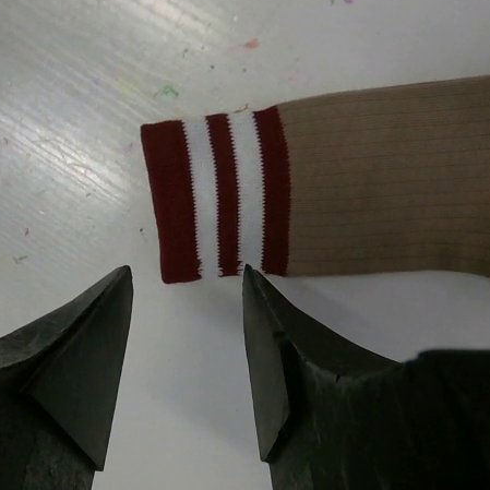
If a wiper moved leftward across the whole photo, which would it pass later, the sock at 414,176 or the striped cuff at 217,167? Format: JSON Answer: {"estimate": "the striped cuff"}
With the gripper at the image centre, which of its sides is less likely to bump the sock at 414,176, left or right? Format: JSON Answer: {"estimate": "left"}
